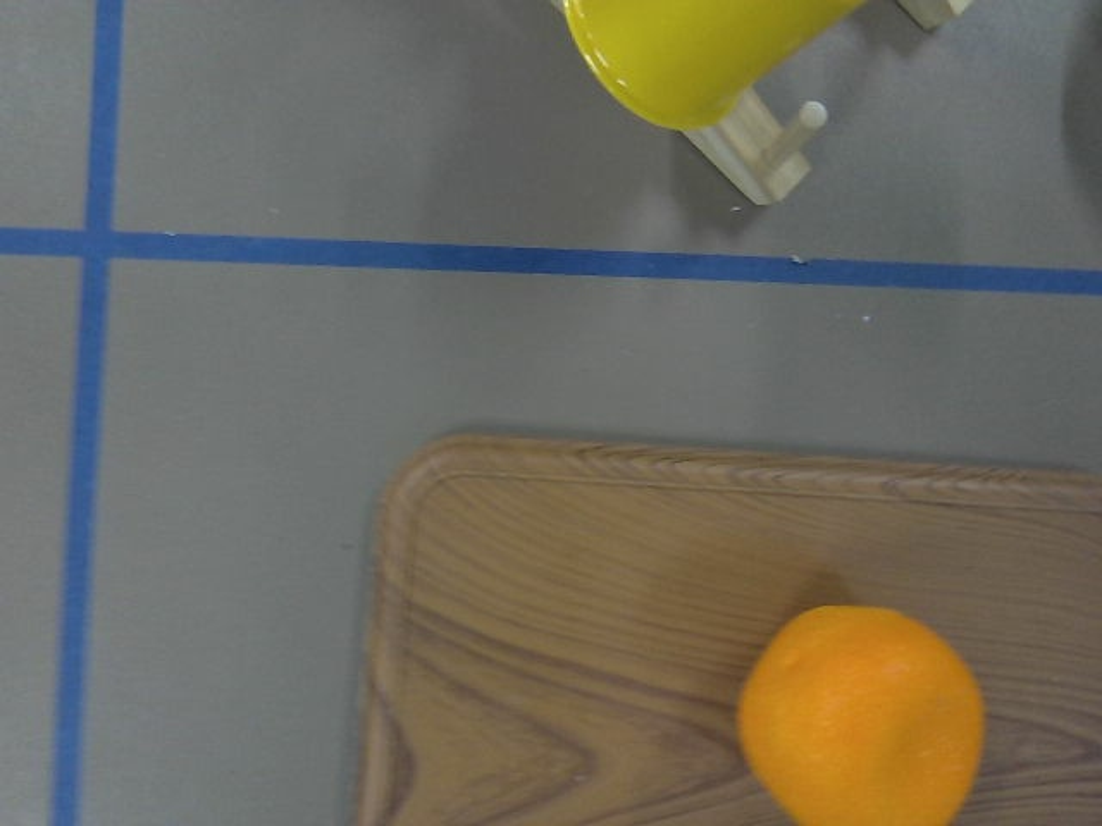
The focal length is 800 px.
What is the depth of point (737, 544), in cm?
29.5
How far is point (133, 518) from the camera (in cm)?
29.6
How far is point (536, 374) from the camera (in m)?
0.307
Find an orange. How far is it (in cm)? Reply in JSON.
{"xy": [858, 704], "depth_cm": 23.9}
